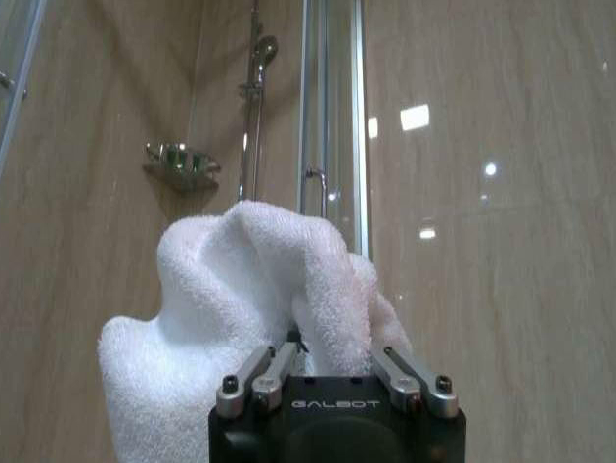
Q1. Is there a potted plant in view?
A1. No, there isn't.

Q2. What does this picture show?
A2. A robot gripper holds a crumpled white towel in front of a shower area with glossy beige walls, a shower head and a corner shelf.

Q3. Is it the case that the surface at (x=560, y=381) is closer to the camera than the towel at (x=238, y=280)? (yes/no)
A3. no

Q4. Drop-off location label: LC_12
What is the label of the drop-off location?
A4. The drop-off location label is LC_12.

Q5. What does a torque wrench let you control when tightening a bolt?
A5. How much torque is applied.

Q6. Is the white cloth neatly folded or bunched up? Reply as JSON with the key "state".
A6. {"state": "bunched up"}

